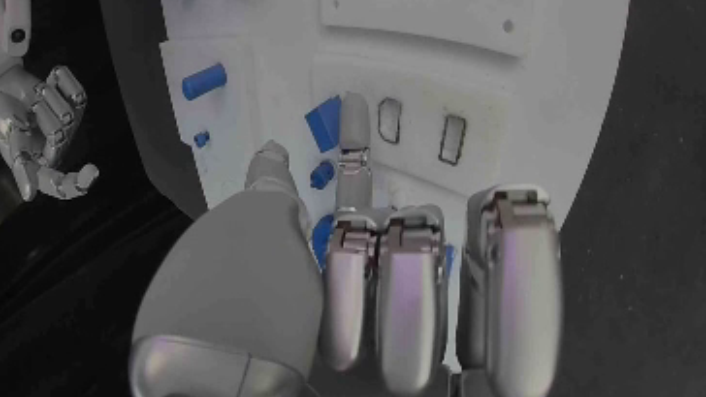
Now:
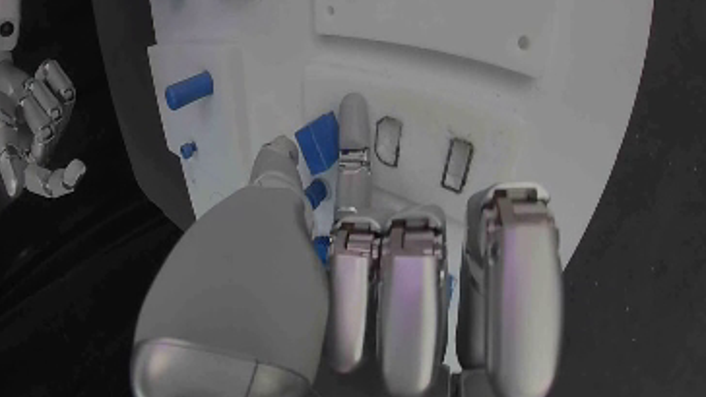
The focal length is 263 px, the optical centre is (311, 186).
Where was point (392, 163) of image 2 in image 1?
[394, 140]
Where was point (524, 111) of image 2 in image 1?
[512, 88]
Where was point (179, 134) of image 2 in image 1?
[192, 125]
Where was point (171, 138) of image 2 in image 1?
[184, 129]
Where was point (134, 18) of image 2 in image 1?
[145, 16]
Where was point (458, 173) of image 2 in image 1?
[454, 147]
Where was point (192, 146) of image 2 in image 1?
[206, 135]
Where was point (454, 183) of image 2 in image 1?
[450, 156]
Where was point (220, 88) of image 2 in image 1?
[232, 78]
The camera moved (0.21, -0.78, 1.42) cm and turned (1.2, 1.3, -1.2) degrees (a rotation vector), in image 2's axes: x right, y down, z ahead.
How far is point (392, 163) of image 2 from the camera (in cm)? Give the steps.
Match in image 1: (394, 140)
Lens distortion: too large to triangulate
Estimated depth ~ 14.0 cm
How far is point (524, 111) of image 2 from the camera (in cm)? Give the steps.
Match in image 1: (512, 88)
Lens distortion: too large to triangulate
Estimated depth ~ 9.3 cm
